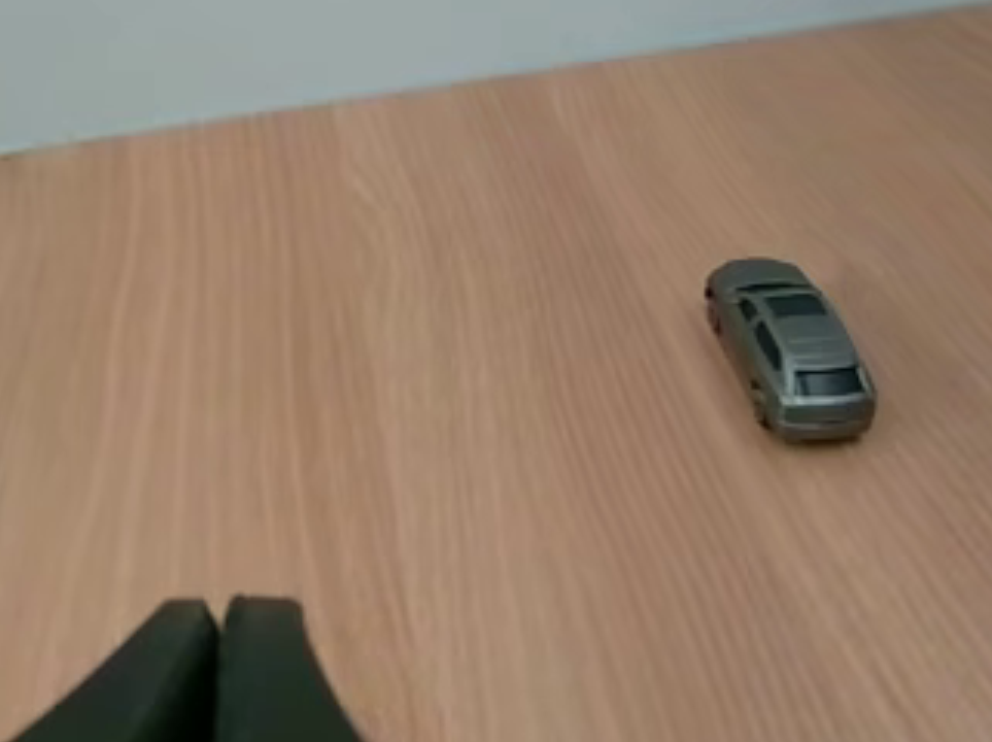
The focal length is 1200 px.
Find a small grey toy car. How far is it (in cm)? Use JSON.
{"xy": [774, 323], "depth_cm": 30.4}
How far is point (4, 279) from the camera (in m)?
0.404
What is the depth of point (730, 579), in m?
0.267
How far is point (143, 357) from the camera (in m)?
0.361
